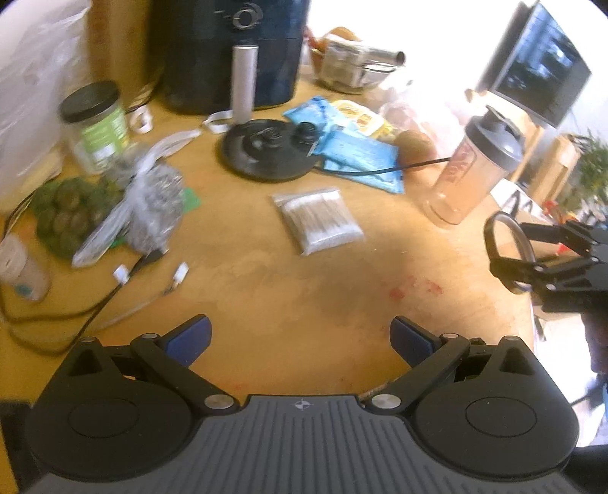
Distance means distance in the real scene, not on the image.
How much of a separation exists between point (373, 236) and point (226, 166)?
0.21 m

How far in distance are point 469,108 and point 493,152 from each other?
10.84 inches

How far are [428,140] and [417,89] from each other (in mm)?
104

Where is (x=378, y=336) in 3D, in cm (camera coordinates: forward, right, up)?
(28.3, 8.0, -7.8)

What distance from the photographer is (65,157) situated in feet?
1.00

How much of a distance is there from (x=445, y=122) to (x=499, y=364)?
43.7cm

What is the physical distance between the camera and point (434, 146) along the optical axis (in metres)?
0.39

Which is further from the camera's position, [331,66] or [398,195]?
[331,66]

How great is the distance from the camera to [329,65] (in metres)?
0.46

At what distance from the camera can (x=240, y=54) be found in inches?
11.50

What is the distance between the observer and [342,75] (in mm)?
480

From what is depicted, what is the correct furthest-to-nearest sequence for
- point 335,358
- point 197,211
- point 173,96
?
1. point 173,96
2. point 197,211
3. point 335,358

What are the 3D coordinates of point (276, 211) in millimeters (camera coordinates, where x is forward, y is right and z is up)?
(338, -30, 60)

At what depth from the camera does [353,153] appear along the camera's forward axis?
373 millimetres

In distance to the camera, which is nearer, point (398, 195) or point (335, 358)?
point (335, 358)

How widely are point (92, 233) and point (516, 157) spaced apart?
47.0 cm

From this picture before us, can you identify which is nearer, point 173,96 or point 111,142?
point 111,142

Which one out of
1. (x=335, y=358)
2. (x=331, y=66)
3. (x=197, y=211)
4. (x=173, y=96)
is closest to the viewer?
(x=335, y=358)

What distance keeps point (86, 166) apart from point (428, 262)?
1.572 ft

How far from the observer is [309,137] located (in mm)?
384

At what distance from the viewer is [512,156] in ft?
0.80

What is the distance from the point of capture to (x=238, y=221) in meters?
0.32

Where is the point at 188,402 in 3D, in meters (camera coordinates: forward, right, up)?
(0.063, -0.029, -0.036)
